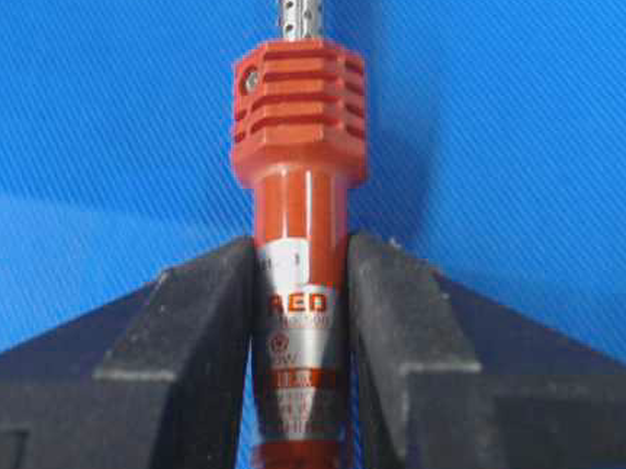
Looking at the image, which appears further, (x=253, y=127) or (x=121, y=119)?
(x=121, y=119)

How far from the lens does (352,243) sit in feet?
0.511

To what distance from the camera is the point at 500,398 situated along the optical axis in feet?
0.277

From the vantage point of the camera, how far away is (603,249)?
169 mm

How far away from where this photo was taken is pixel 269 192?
15.8 cm

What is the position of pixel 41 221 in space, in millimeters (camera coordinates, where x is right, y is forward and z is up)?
(-54, 186, 3)

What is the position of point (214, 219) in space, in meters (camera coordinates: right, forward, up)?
(-0.019, 0.181, 0.003)

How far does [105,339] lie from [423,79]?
0.339 feet

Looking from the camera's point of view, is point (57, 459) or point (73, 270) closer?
point (57, 459)

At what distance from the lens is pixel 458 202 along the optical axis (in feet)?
0.574

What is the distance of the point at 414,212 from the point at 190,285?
6.2cm

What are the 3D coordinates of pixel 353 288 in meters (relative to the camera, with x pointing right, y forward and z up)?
(0.006, 0.149, -0.008)

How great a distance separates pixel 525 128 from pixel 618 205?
0.073 ft

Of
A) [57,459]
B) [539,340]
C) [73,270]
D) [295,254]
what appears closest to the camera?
[57,459]

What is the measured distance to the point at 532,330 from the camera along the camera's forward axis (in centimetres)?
10.3

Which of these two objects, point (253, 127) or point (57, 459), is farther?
point (253, 127)

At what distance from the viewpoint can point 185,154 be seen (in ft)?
0.613

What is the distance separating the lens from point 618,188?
0.566 feet

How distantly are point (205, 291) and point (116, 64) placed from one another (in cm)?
9.0

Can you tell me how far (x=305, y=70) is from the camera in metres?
0.158

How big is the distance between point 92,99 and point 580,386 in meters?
0.135

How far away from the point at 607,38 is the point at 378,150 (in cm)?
5.0

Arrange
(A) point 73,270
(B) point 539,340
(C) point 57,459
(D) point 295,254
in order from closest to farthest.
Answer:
(C) point 57,459 → (B) point 539,340 → (D) point 295,254 → (A) point 73,270
